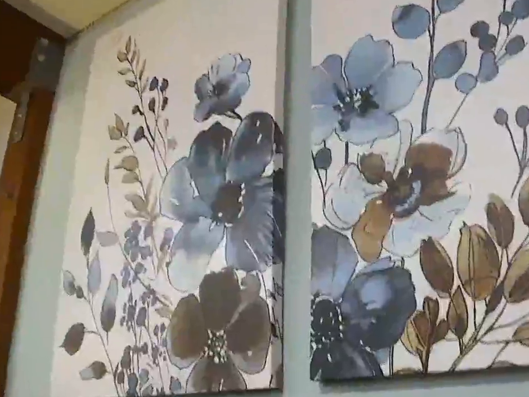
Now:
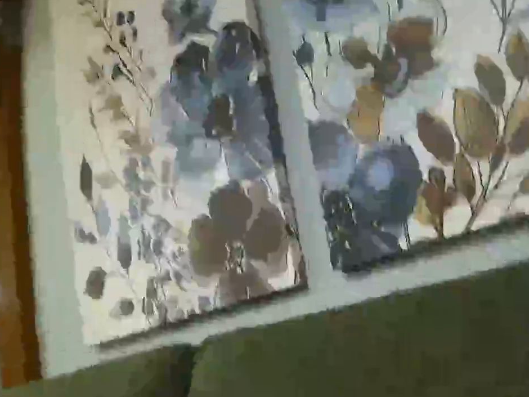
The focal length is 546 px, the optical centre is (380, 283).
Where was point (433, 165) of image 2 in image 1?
[429, 295]
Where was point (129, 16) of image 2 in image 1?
[163, 83]
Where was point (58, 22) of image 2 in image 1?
[95, 72]
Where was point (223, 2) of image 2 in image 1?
[254, 90]
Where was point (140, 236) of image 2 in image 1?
[127, 302]
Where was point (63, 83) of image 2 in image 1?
[87, 132]
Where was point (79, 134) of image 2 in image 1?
[90, 186]
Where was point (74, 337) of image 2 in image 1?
[41, 387]
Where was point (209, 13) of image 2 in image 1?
[239, 98]
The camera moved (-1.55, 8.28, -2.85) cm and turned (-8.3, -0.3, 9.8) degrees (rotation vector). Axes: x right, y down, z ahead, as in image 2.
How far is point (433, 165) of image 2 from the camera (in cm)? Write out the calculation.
Same point in image 1: (429, 295)
Lens distortion: small
Without the rotation = (429, 295) rotated by (8.3, 0.3, -9.8) degrees = (427, 207)
Parallax in y = 207 - 165 = 42 px
Pixels from centre = 207 - 283 = -76 px
Depth = (focal length * move down - pixels from centre * move ahead) / parallax = (546 * 8.28 - (-76) * (-2.85)) / 42 = (4520.88 - 216.6) / 42 = 4304.28 / 42 = 102.5 cm
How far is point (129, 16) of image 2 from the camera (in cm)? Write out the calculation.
Same point in image 1: (163, 83)
Lens distortion: too large to triangulate
Estimated depth ~ 145.9 cm
